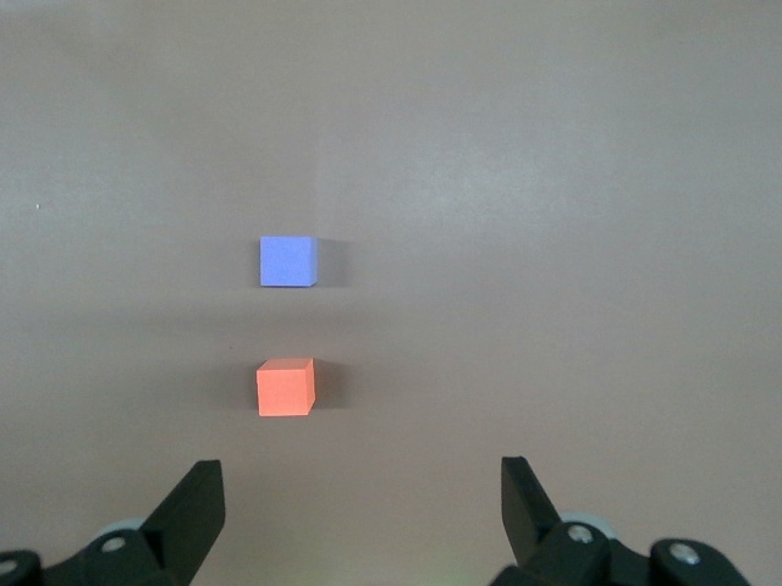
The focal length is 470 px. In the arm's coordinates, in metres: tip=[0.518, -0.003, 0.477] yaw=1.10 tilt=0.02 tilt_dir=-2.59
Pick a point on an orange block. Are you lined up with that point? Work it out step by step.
Orange block: at (286, 379)
Going straight down, the gripper lands at: (389, 302)
Offset right in the picture ≈ -0.130 m
Offset up in the picture ≈ -0.087 m
Picture right, in the arm's axes = (cos(yaw), sin(yaw)) = (cos(1.10), sin(1.10)) = (0.454, 0.891)
Picture up, in the arm's axes = (-sin(yaw), cos(yaw)) = (-0.891, 0.454)
Move = offset right × picture right + offset up × picture up = -0.130 × (0.454, 0.891) + (-0.087) × (-0.891, 0.454) = (0.018, -0.155) m
Goal = tip + move = (0.518, -0.003) + (0.018, -0.155) = (0.536, -0.158) m
Distance to move = √(0.018² + (-0.155)²) = 0.156 m
Lined up (within 0.02 m)? 0.156 ≥ 0.02, so no
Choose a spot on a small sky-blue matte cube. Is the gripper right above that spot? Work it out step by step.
Small sky-blue matte cube: at (288, 256)
Going straight down, the gripper lands at: (389, 302)
Offset right in the picture ≈ -0.120 m
Offset up in the picture ≈ 0.064 m
Picture right, in the arm's axes = (cos(yaw), sin(yaw)) = (cos(1.10), sin(1.10)) = (0.454, 0.891)
Picture up, in the arm's axes = (-sin(yaw), cos(yaw)) = (-0.891, 0.454)
Move = offset right × picture right + offset up × picture up = -0.120 × (0.454, 0.891) + 0.064 × (-0.891, 0.454) = (-0.112, -0.078) m
Goal = tip + move = (0.518, -0.003) + (-0.112, -0.078) = (0.406, -0.081) m
Distance to move = √((-0.112)² + (-0.078)²) = 0.136 m
Lined up (within 0.02 m)? 0.136 ≥ 0.02, so no
